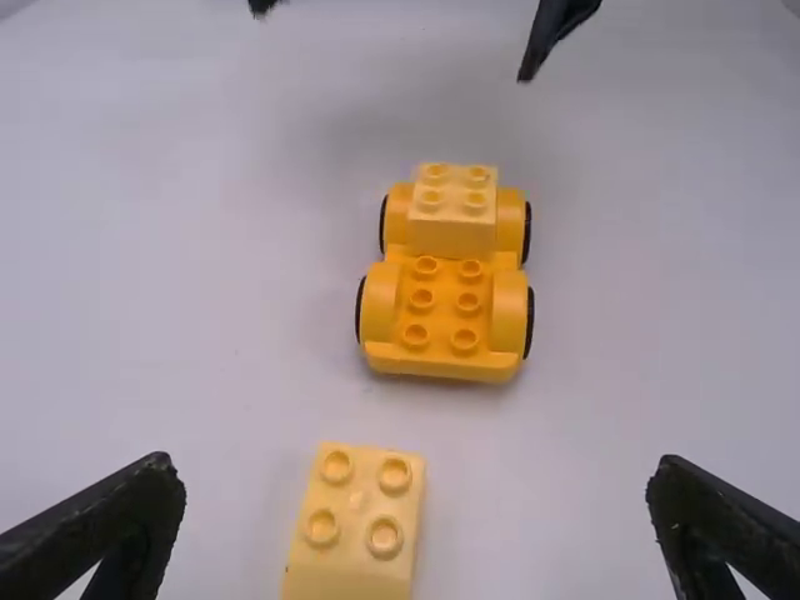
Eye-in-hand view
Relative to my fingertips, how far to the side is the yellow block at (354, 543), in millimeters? left by 15 mm
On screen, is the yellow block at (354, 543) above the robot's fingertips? no
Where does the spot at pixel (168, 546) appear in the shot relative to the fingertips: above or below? below
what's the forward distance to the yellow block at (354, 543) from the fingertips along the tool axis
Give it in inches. about 0.6 in
